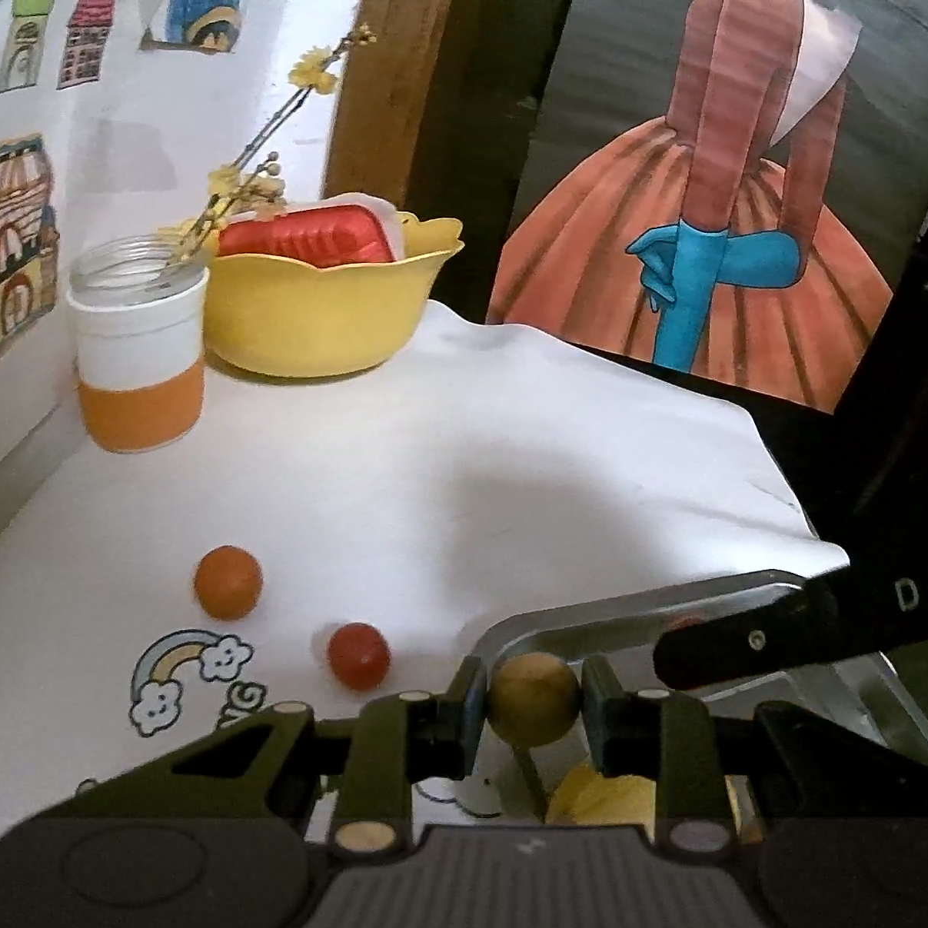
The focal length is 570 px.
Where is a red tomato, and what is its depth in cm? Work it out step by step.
Position in the image: (358, 653)
Edges: (338, 628), (379, 683)
Span in pixels = √((379 - 338)² + (683 - 628)²) = 69 px
Real span ≈ 2.5 cm
Depth = focal length · real span / span in pixels = 570 · 2.5 / 69 = 20.7 cm
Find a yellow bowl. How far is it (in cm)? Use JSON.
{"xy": [281, 317], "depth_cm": 29.7}
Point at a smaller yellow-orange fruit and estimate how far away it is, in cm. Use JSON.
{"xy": [226, 577], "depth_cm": 20.0}
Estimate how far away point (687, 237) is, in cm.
67.0
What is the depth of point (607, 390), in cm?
46.7
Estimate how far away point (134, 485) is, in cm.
24.8
